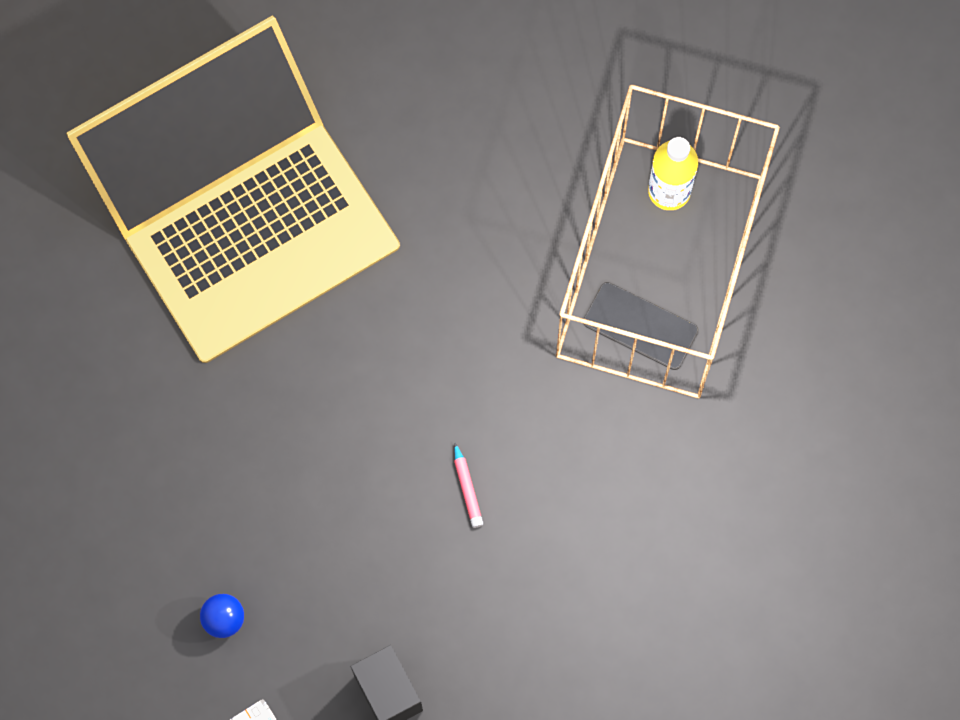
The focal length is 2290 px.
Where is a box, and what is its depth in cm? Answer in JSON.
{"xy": [387, 686], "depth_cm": 298.7}
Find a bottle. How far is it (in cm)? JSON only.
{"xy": [672, 174], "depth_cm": 315.0}
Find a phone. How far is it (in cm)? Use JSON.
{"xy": [642, 322], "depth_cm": 321.4}
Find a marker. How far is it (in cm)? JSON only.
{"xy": [467, 489], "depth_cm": 314.1}
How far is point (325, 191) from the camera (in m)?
3.266
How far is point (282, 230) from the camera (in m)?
3.250
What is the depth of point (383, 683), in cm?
298.8
